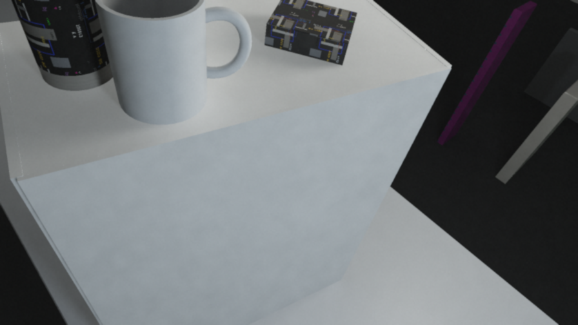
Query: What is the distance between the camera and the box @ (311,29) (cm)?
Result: around 39.6 cm
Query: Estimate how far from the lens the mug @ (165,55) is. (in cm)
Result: around 27.3 cm
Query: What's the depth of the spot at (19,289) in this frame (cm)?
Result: around 148.0 cm
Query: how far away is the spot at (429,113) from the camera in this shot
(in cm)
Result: around 250.8 cm
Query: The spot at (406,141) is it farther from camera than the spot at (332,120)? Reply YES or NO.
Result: YES
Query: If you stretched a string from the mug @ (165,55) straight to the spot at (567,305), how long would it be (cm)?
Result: around 207.7 cm
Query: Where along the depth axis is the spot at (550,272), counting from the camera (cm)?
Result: around 184.0 cm
